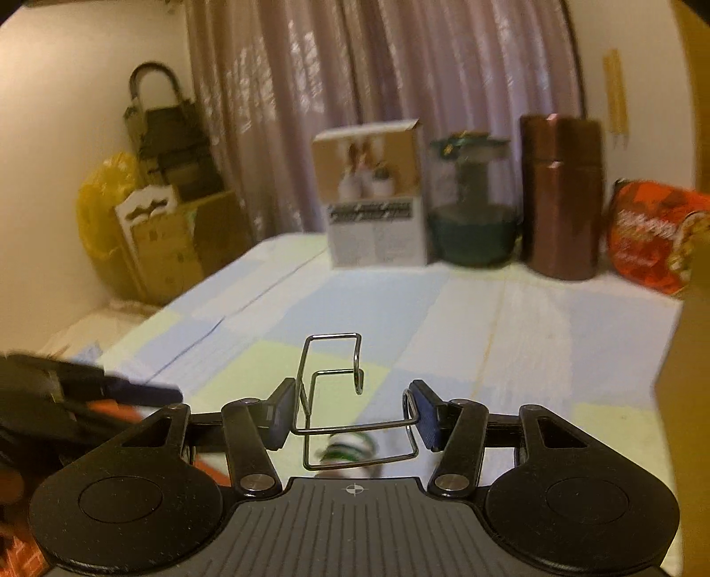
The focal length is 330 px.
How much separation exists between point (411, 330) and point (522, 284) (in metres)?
0.153

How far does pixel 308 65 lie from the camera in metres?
1.163

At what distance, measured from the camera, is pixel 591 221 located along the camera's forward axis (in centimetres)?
30.3

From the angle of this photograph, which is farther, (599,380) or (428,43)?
(428,43)

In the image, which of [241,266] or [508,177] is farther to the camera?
[241,266]

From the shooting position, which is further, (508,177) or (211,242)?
(211,242)

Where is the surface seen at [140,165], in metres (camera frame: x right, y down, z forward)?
(-1.041, -0.691, 1.266)

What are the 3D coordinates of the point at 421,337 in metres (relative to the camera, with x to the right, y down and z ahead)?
(0.061, 0.027, 0.295)

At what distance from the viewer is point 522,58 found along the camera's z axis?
813mm

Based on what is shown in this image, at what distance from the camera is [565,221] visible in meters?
0.313

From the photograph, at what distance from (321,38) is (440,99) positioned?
1.940ft

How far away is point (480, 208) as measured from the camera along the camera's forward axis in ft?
1.181

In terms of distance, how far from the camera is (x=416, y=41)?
0.962 m

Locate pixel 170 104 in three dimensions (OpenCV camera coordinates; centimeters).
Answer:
(-103.7, -114.6, 141.1)

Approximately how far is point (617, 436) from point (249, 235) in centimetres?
181.4

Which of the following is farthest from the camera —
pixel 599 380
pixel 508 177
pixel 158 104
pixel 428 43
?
pixel 158 104

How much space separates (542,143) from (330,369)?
32.7 cm

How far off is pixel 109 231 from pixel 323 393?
1406mm

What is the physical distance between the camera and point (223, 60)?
1288 mm

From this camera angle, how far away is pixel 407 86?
3.456 feet

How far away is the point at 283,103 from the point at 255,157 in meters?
0.320

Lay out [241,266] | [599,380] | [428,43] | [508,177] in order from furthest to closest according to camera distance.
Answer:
[428,43] → [241,266] → [508,177] → [599,380]

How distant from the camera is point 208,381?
283 mm
